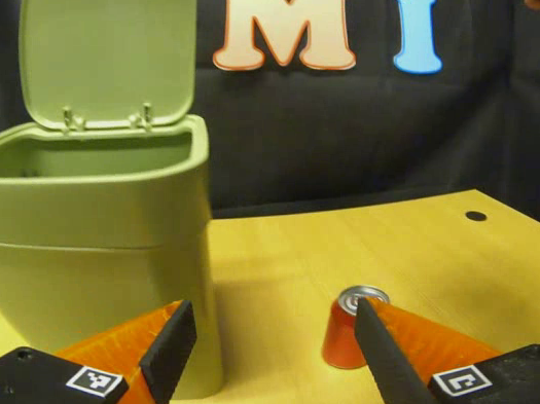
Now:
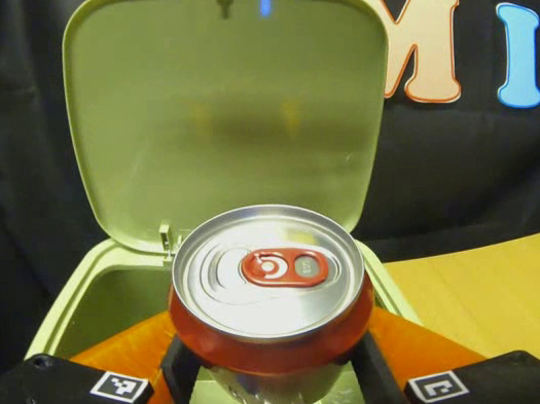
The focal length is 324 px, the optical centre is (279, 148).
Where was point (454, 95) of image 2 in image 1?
[349, 62]
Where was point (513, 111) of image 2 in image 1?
[413, 76]
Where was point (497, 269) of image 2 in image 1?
[408, 219]
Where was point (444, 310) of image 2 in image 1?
[347, 250]
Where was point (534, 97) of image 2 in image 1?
[433, 63]
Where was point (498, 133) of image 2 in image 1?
[398, 95]
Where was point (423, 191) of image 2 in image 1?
[330, 153]
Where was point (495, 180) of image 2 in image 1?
[406, 143]
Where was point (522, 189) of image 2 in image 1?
[439, 154]
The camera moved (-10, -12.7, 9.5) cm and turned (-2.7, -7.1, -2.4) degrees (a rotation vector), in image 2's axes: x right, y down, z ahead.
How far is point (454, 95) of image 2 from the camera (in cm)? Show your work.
Match in image 1: (349, 62)
Lens distortion: too large to triangulate
Depth by eye ≈ 59.3 cm
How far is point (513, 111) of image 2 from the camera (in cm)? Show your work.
Match in image 1: (413, 76)
Lens distortion: too large to triangulate
Depth by eye ≈ 60.9 cm
